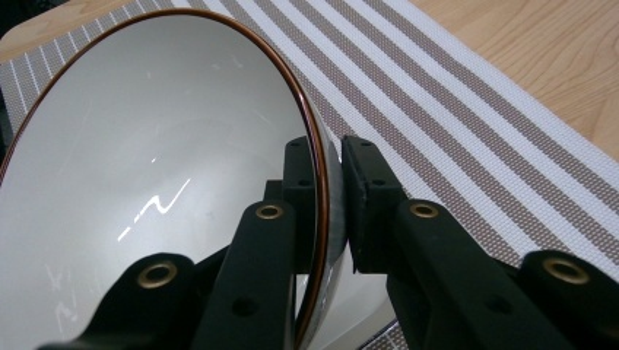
Point (156,136) appears at a camera distance of 17.1 cm.
The distance between the lens and point (51,16) is 29.2 cm.
From point (51,16) to point (158,31) it is 25.2 cm.
In terms of distance to the camera, between point (438,32) and point (381,254) the larger belongs to point (438,32).
From the viewpoint of this photo, point (158,31) is 13.3 cm away.
Looking through the camera, point (573,99) is about 19.9 cm away.
